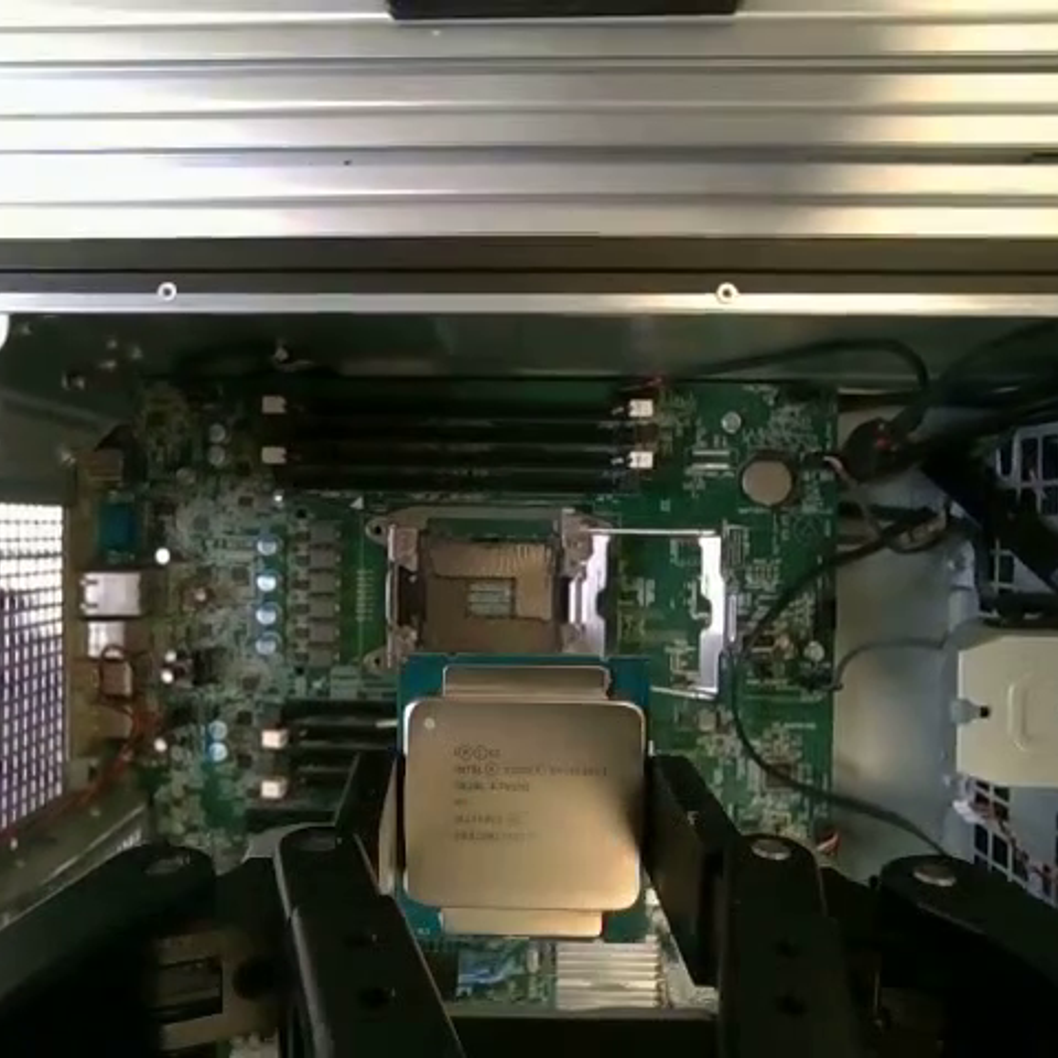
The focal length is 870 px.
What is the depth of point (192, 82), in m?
0.387
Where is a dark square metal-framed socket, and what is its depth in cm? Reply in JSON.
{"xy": [494, 583], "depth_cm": 36.0}
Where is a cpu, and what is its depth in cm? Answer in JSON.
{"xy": [521, 805], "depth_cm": 14.1}
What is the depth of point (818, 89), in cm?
37.5
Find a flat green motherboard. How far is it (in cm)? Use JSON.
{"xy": [217, 574], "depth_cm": 36.9}
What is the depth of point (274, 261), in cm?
21.3
